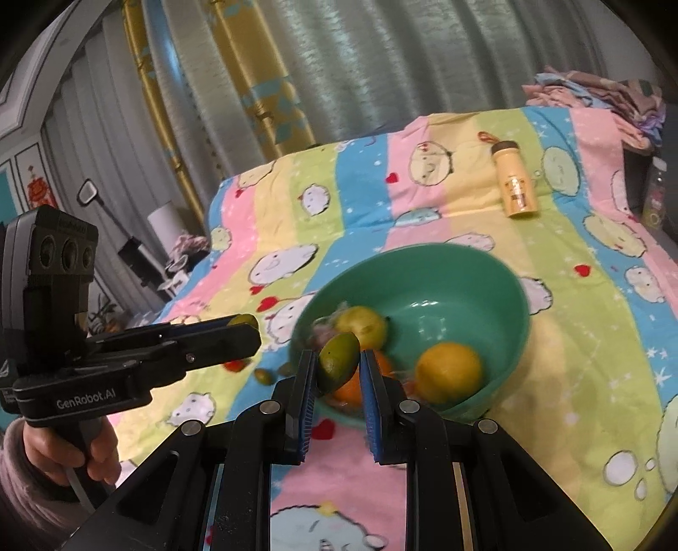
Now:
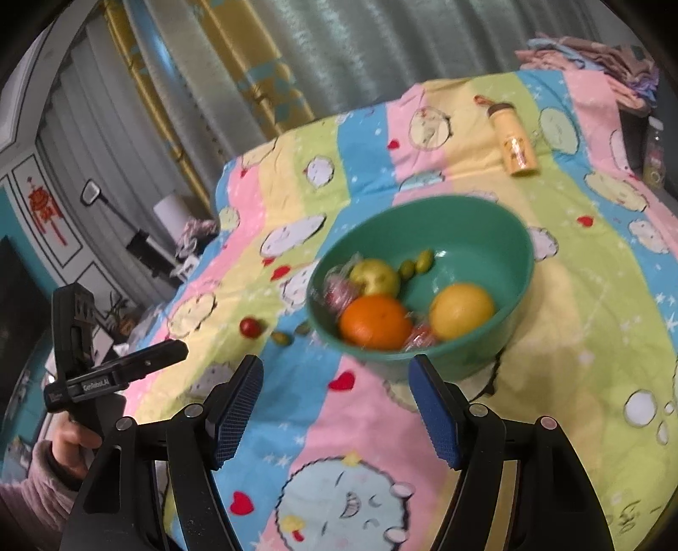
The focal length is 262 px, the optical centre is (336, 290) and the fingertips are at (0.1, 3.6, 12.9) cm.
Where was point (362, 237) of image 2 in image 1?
[353, 280]
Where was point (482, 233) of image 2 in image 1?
[475, 287]
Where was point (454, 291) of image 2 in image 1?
[442, 351]
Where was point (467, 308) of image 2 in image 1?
[454, 371]
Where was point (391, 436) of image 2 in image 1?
[367, 489]
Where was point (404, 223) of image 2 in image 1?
[396, 269]
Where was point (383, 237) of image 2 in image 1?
[373, 281]
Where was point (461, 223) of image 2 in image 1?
[455, 273]
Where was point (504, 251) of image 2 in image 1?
[497, 308]
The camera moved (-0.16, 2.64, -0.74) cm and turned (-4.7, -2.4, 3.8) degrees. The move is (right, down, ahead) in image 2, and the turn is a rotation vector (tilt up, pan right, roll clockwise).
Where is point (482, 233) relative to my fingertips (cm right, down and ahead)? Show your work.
Match in image 1: (475, 287)
Lens distortion: too large to triangulate
Depth ≈ 24.0 cm
Right of the camera ≈ 15.3 cm
Down from the camera ≈ -5.9 cm
Offset = (right, down, depth) − fingertips = (15.3, -5.9, 24.0) − (0.1, 3.6, 12.9) = (15.2, -9.5, 11.1) cm
Between the fingers? no
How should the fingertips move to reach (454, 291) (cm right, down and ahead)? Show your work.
Match in image 1: (442, 351)
Lens distortion: too large to triangulate
Depth ≈ 19.2 cm
Right of the camera ≈ 9.3 cm
Down from the camera ≈ 0.1 cm
Offset = (right, down, depth) − fingertips = (9.3, 0.1, 19.2) − (0.1, 3.6, 12.9) = (9.2, -3.5, 6.3) cm
Between the fingers? no
